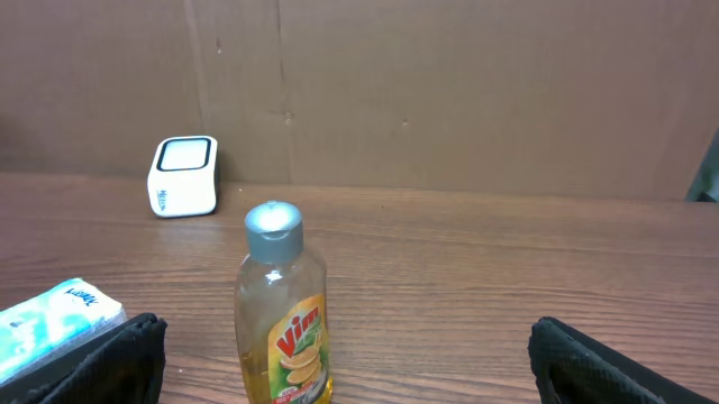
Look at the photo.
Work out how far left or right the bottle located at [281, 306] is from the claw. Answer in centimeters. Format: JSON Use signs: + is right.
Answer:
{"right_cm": -4.3}
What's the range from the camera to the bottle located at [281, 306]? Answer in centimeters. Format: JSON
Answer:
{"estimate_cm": 20.6}
